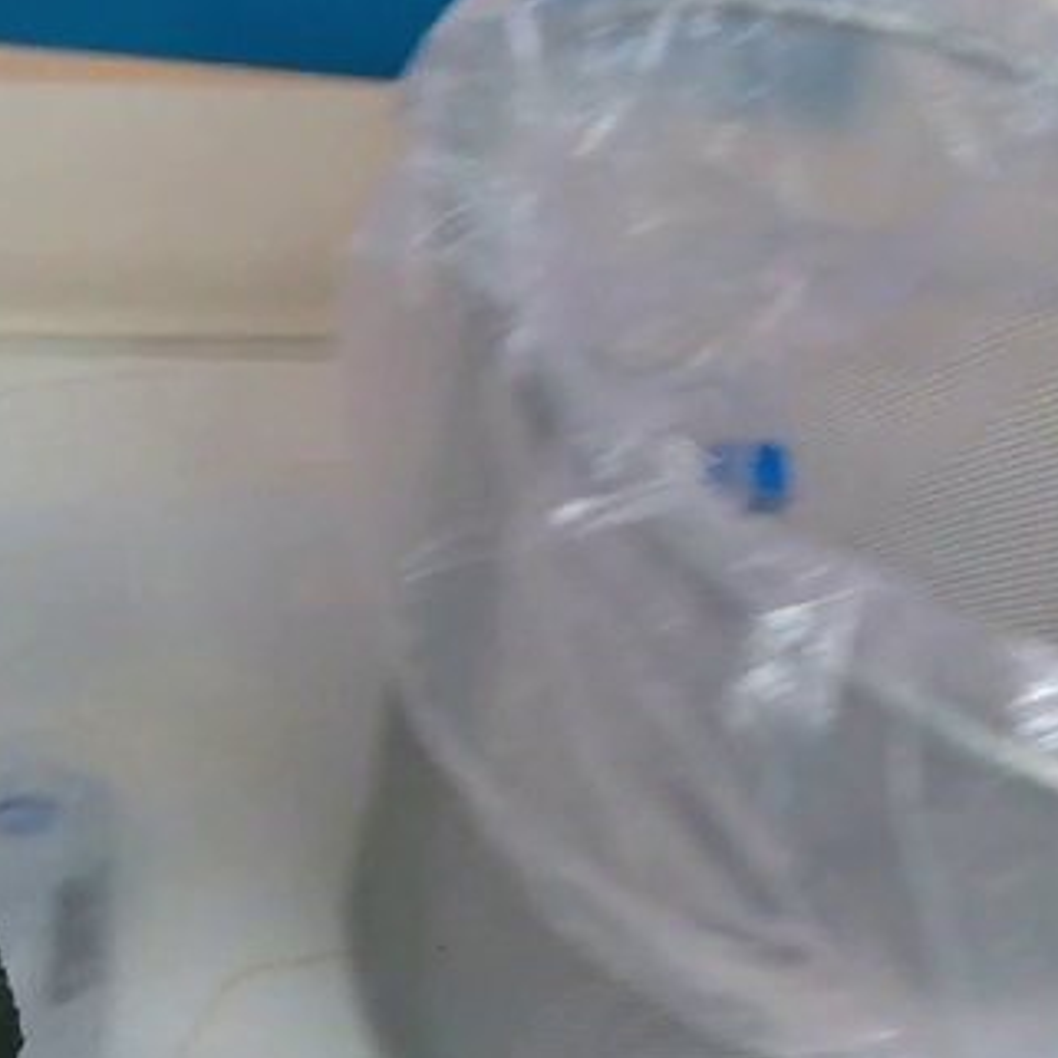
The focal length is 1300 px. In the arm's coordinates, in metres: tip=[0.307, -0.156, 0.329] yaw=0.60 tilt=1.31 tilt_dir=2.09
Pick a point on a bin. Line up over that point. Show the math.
Bin: pixel (552, 1026)
Going straight down, the gripper lands: below the image
Offset right in the image: about 0.050 m
Offset up in the image: about 0.114 m
Image right, in the arm's axes = (cos(yaw), sin(yaw)) = (cos(0.60), sin(0.60)) = (0.825, 0.565)
Image up, in the arm's axes = (-sin(yaw), cos(yaw)) = (-0.565, 0.825)
Move = offset right * image right + offset up * image up = 0.050 * (0.825, 0.565) + 0.114 * (-0.565, 0.825) = (-0.023, 0.122) m
Target = tip + move = (0.307, -0.156) + (-0.023, 0.122) = (0.284, -0.034) m
Length of the move = sqrt((-0.023)^2 + 0.122^2) = 0.124 m
Lined up to begin with (within 0.02 m)? 0.124 >= 0.02, so no
